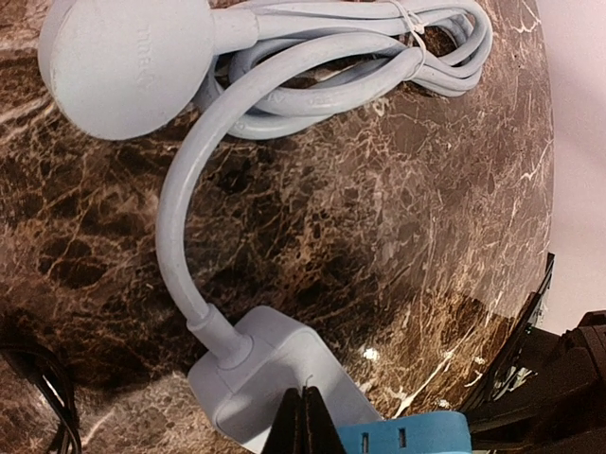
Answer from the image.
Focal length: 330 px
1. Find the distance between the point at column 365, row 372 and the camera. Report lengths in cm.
16.4
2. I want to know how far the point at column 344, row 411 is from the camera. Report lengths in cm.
11.1
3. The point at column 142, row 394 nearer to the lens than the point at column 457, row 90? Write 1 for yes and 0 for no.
1
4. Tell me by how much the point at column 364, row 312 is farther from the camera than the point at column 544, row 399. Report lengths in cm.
6.5
